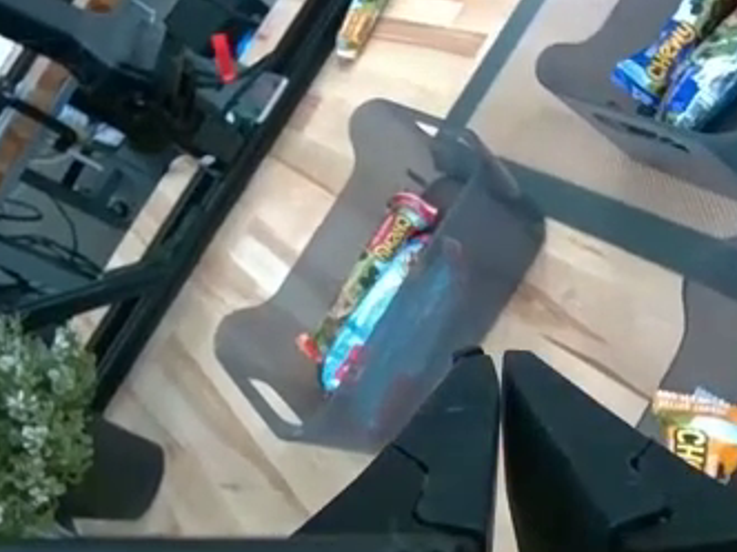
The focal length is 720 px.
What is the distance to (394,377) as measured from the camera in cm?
40.7

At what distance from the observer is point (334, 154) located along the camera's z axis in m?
0.628

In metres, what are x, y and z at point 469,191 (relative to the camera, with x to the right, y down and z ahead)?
(0.053, -0.044, 0.370)

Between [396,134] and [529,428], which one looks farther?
[396,134]

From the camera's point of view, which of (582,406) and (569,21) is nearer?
(582,406)

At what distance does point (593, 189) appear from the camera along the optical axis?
1.357 ft

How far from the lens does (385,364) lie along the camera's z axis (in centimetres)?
40.0

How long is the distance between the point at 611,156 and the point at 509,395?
35.6 cm

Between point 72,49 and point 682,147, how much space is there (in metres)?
0.498

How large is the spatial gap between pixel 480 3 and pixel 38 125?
1.216 m

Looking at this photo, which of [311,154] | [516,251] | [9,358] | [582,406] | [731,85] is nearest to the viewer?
[582,406]

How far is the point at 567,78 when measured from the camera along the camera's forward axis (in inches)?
14.81

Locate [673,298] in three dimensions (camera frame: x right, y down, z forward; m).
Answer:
(0.154, 0.011, 0.351)

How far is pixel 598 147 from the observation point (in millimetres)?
425

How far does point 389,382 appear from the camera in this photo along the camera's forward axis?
40.7 centimetres

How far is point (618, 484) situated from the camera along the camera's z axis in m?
0.066

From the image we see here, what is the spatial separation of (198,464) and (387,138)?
11.59 inches

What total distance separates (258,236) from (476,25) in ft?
0.858

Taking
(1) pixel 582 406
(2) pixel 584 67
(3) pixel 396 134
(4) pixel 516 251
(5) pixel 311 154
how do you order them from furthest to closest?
(5) pixel 311 154 → (3) pixel 396 134 → (4) pixel 516 251 → (2) pixel 584 67 → (1) pixel 582 406

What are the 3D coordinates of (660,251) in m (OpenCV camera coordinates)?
(0.153, -0.013, 0.366)

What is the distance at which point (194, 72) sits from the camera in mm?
690

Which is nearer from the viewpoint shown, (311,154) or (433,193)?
(433,193)

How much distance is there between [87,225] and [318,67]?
1.987 m
